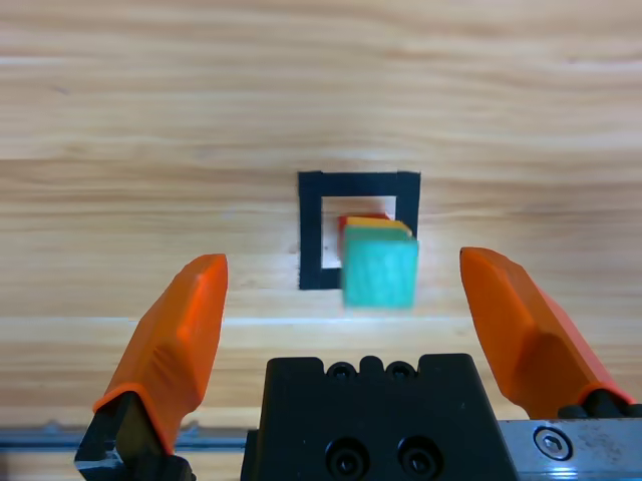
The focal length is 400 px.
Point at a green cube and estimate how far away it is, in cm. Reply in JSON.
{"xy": [379, 256], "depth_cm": 22.2}
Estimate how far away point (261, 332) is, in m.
0.359
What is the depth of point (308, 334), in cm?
36.0
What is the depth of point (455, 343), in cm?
36.4
